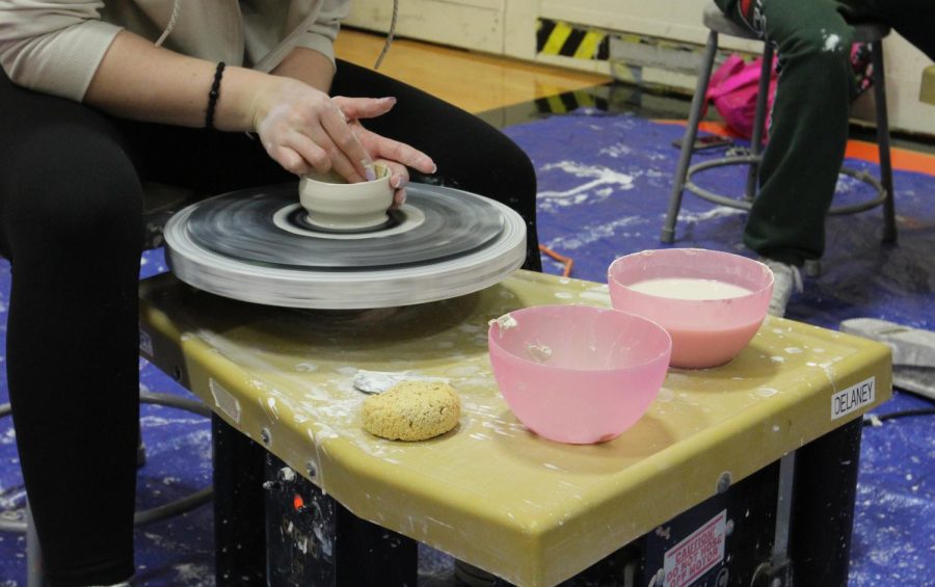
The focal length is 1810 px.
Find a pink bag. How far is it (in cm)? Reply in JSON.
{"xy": [740, 94], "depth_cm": 406.7}
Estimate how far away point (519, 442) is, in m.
1.523
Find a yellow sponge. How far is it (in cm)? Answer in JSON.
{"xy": [412, 410], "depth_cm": 150.6}
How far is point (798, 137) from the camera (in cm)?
279.7
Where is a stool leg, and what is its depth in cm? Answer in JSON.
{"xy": [689, 139], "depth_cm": 323.4}
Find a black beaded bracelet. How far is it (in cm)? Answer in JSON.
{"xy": [214, 96], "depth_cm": 185.2}
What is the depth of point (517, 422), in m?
1.556
